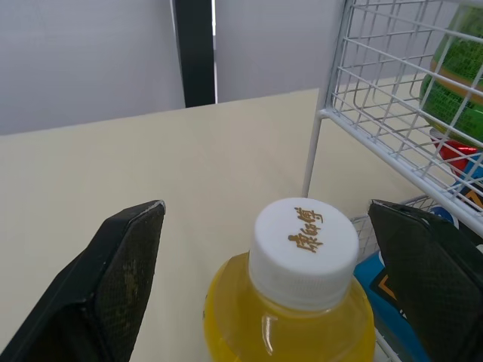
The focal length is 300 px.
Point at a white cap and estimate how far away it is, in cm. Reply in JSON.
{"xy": [304, 250], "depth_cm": 7.8}
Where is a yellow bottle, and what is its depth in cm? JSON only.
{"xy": [285, 302], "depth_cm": 8.0}
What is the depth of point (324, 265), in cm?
7.5
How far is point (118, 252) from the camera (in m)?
0.065
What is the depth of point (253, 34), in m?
0.627
